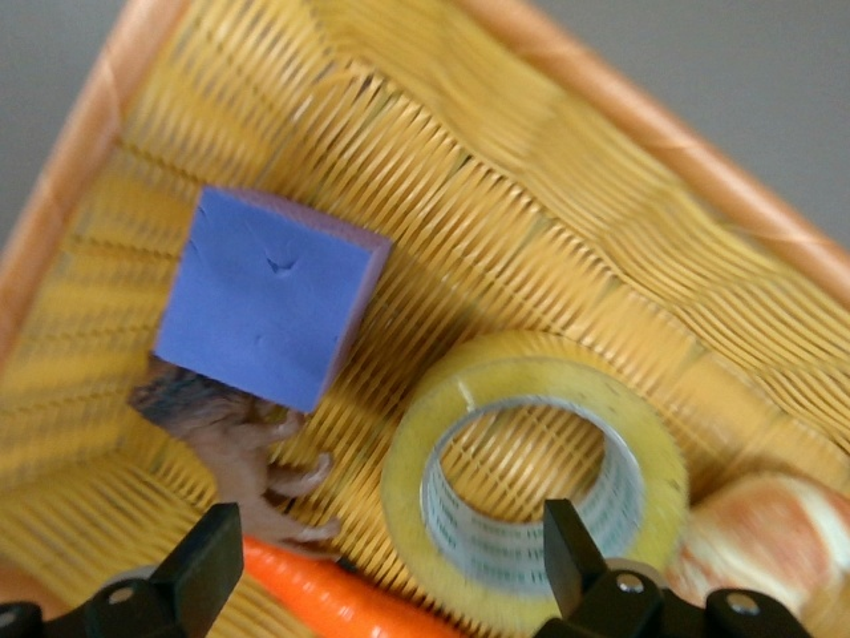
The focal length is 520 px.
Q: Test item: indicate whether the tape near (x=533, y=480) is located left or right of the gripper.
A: Right.
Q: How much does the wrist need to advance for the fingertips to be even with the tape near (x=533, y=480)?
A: 0.063 m.
